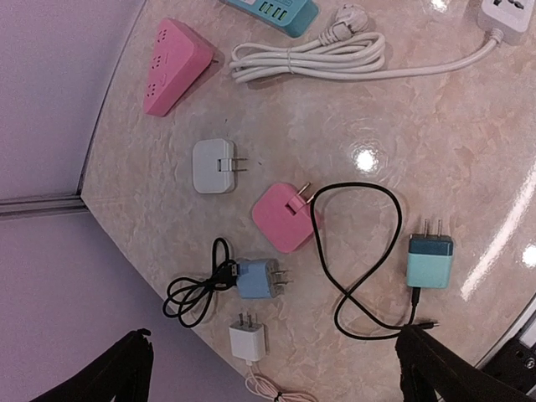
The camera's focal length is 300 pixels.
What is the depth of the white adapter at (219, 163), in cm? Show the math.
Real span ≈ 6.3 cm
Opposite edges: (219, 139), (219, 193)
Span in pixels = 193 − 139 = 54 px
Distance = focal length × real span / span in pixels = 300 × 6.3 / 54 = 35.0 cm
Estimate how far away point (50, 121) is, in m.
0.446
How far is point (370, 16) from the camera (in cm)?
25.9
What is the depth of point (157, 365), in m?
0.364
